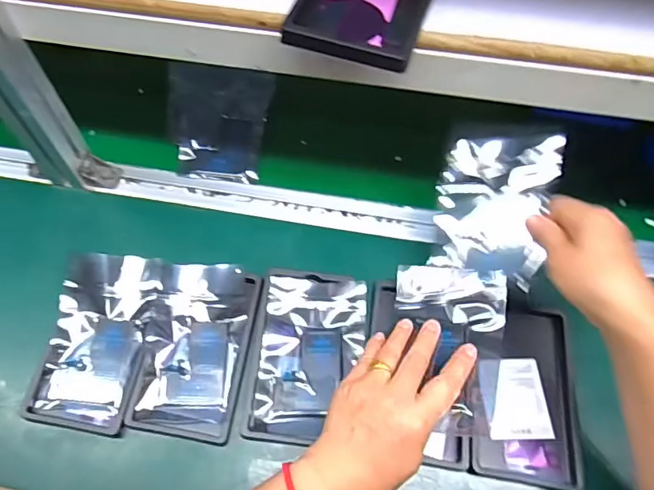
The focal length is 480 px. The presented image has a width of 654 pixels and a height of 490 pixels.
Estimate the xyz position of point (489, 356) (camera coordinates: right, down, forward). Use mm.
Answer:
(135, 93, 421)

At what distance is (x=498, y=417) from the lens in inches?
17.99

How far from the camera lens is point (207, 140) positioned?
0.564 meters

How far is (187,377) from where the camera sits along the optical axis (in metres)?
0.447

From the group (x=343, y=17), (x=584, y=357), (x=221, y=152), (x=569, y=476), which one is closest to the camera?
(x=343, y=17)

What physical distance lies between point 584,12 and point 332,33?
13.18 inches

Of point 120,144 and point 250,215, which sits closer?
point 250,215

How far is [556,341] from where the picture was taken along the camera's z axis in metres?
0.481

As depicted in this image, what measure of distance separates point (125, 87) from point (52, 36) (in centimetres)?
19.4

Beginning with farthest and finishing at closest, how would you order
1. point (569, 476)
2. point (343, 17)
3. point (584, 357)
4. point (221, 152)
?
point (221, 152) → point (584, 357) → point (569, 476) → point (343, 17)

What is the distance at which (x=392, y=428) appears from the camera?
36.0cm

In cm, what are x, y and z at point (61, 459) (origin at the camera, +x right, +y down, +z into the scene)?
(-22.6, 18.2, 40.7)

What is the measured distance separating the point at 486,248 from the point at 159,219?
35.9cm

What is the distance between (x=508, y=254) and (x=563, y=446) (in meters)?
0.175

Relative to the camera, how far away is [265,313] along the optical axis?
47.6cm

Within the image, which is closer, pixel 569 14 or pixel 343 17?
pixel 343 17

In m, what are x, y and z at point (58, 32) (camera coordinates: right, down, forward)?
(-0.232, -0.184, 0.397)

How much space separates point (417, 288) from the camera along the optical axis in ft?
1.512

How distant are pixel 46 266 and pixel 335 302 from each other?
305 millimetres

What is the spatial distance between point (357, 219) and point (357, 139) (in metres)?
0.103

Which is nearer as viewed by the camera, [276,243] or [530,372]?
[530,372]

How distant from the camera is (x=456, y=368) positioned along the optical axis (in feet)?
1.268

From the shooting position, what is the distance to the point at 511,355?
19.14 inches
